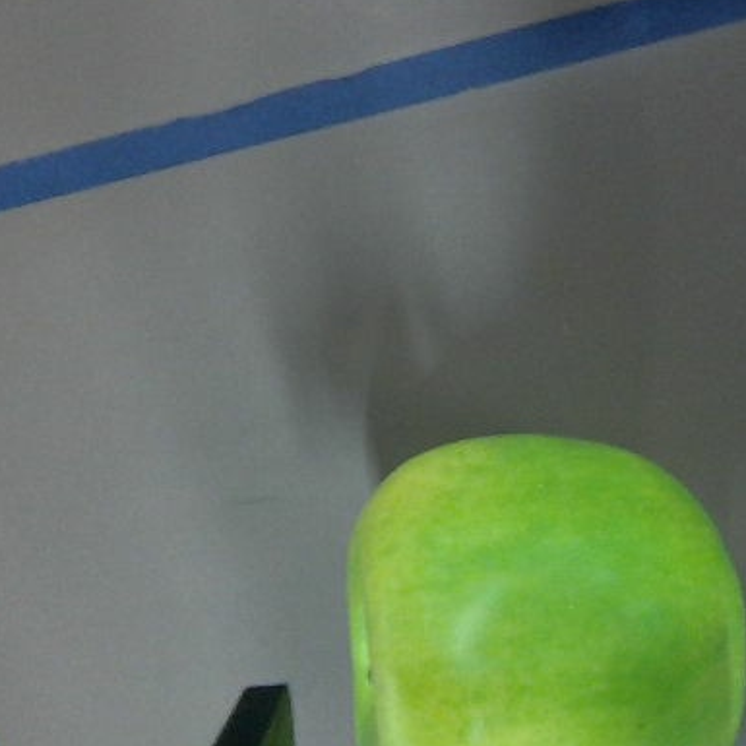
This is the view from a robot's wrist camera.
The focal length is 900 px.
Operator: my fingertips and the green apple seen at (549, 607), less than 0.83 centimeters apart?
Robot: No
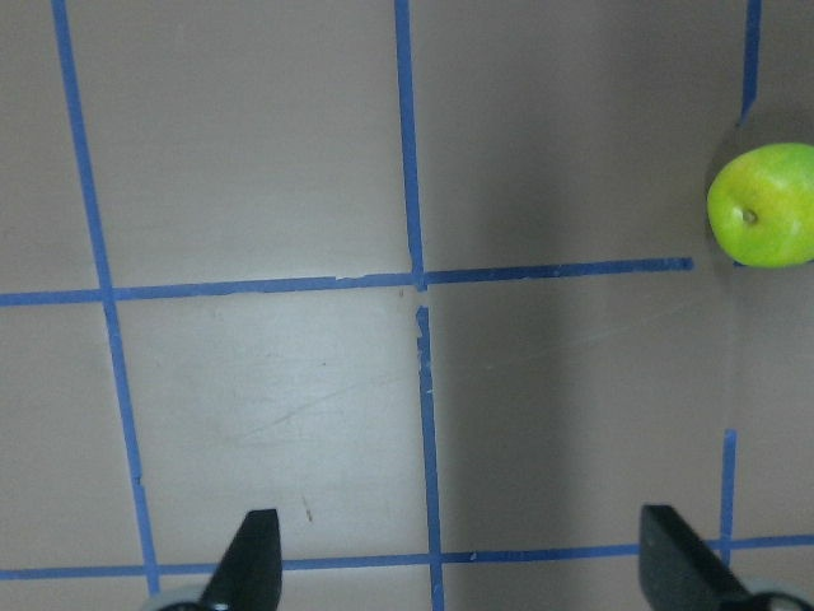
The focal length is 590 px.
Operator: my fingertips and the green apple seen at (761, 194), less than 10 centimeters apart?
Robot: No
